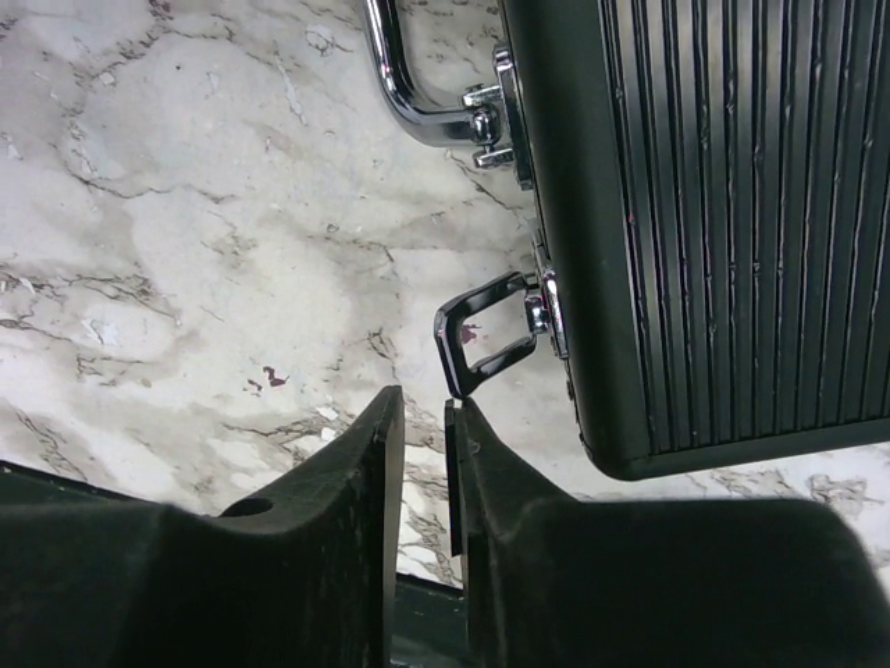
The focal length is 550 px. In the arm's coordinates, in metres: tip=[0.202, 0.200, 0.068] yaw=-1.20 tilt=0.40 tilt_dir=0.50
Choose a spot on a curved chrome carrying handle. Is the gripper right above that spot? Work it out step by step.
Curved chrome carrying handle: pixel (437, 121)
Going straight down, the gripper lands at: (442, 322)
Offset right in the picture ≈ 0.002 m
Offset up in the picture ≈ 0.070 m
Picture right, in the arm's axes = (cos(yaw), sin(yaw)) = (cos(-1.20), sin(-1.20)) = (0.362, -0.932)
Picture up, in the arm's axes = (-sin(yaw), cos(yaw)) = (0.932, 0.362)
Move = offset right * picture right + offset up * picture up = 0.002 * (0.362, -0.932) + 0.070 * (0.932, 0.362) = (0.066, 0.023) m
New position = tip + move = (0.202, 0.200) + (0.066, 0.023) = (0.268, 0.223) m
Length of the move = sqrt(0.066^2 + 0.023^2) = 0.070 m
Lined up (within 0.02 m)? 0.070 >= 0.02, so no
